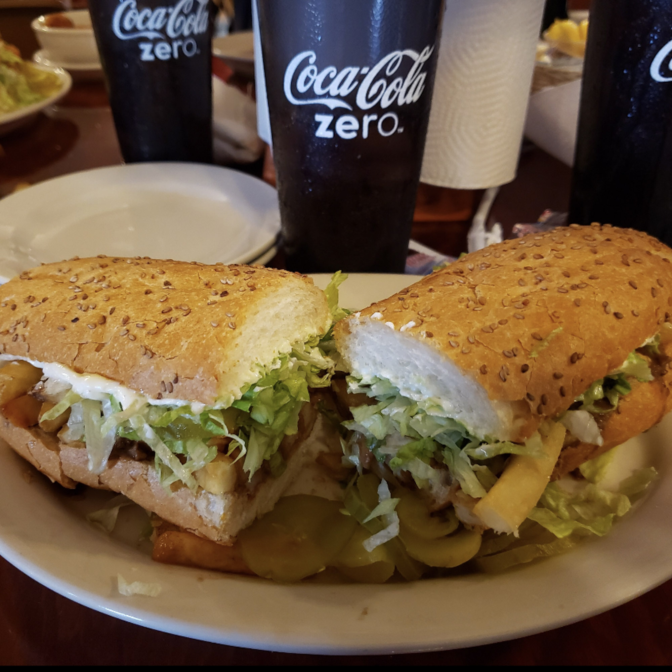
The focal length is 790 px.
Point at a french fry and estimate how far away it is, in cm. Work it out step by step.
Position in the image: (520, 484)
Edge pixels: (488, 526), (563, 428)
Size in the image = sqrt((563 - 488)**2 + (526 - 428)**2) = 123 px
Actual size ~ 4.9 cm
Depth = focal length * actual size / size in the image = 790 * 4.9 / 123 = 31.5 cm
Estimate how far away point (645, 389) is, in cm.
36.1
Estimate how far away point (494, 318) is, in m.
0.330
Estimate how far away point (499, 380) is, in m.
0.311
